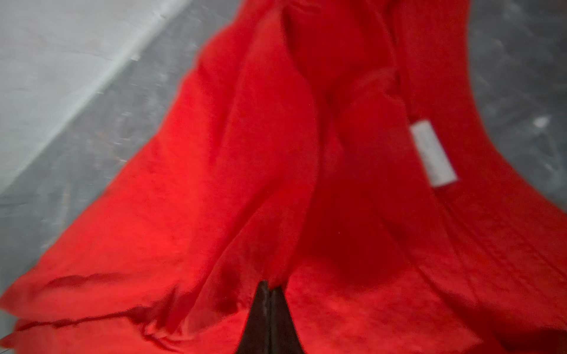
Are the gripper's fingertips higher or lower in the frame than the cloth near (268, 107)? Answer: Lower
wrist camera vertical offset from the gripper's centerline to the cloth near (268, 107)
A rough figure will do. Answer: Up 70mm
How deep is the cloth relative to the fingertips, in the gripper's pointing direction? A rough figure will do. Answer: 52mm
